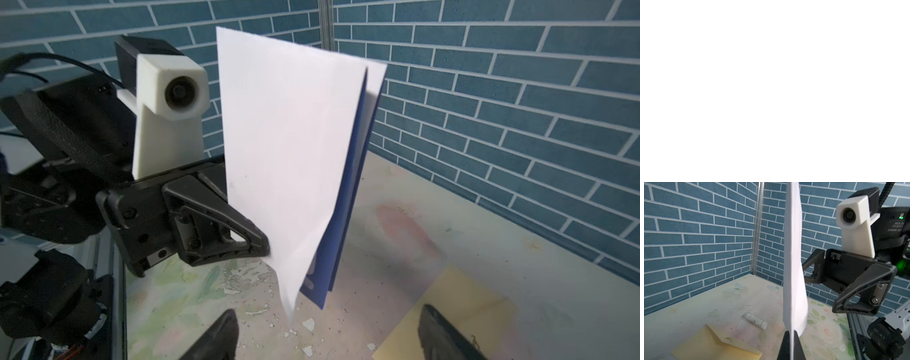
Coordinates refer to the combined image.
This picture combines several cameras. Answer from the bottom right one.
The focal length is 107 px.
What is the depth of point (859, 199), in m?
0.13
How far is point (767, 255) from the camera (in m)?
0.80
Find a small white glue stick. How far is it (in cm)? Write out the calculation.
Position in the image: (755, 320)
Edge pixels: (744, 313), (766, 326)
Size in the image = sqrt((766 - 744)**2 + (326 - 313)**2) = 26 px
Actual size ~ 10.6 cm
Distance = focal length * actual size / size in the image = 107 * 10.6 / 26 = 43.6 cm
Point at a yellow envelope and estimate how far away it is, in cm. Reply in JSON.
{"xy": [715, 345], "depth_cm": 33.0}
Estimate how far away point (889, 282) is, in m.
0.13
